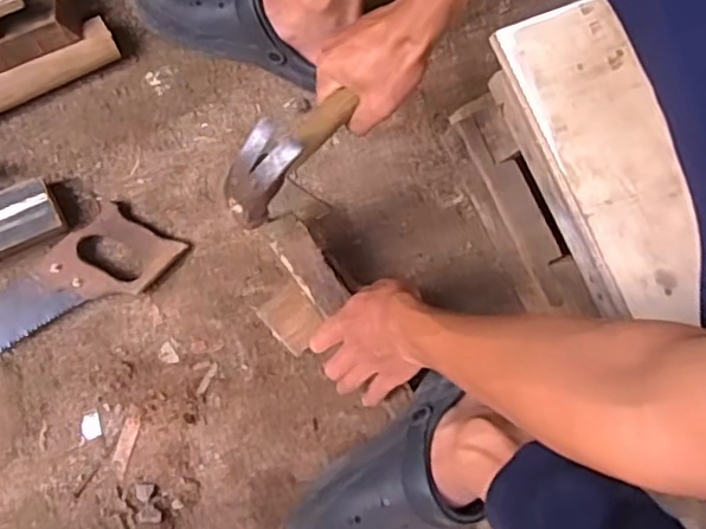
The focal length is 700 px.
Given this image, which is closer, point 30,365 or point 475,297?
point 30,365

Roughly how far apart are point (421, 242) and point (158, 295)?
29.2 cm

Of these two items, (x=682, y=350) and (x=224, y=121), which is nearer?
(x=682, y=350)

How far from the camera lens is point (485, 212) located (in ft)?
2.525

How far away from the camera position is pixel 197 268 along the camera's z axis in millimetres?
737

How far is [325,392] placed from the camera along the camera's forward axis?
752mm

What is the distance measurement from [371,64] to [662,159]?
0.760 feet

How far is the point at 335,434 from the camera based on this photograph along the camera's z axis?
75.1 cm

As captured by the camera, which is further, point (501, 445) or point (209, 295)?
point (209, 295)

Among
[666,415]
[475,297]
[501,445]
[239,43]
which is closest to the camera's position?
[666,415]

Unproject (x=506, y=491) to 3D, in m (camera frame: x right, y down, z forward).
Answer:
(0.100, 0.151, 0.510)

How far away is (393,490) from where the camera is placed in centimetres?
62.0

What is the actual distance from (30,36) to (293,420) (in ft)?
1.560

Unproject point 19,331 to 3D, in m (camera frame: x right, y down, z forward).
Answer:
(-0.345, 0.070, 0.694)

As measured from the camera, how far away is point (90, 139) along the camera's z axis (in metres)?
0.725

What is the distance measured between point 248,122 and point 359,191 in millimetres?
146

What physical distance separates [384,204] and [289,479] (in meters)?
0.305

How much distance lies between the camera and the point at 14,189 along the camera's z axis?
2.211 feet

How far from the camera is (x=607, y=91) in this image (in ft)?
1.848

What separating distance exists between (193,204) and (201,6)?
0.211 metres

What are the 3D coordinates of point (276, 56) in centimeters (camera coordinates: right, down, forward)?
(-7.9, -21.6, 69.9)

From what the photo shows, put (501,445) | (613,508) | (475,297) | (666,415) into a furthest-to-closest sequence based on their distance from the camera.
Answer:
(475,297) > (501,445) > (613,508) > (666,415)

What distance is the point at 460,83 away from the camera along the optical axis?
0.805 metres
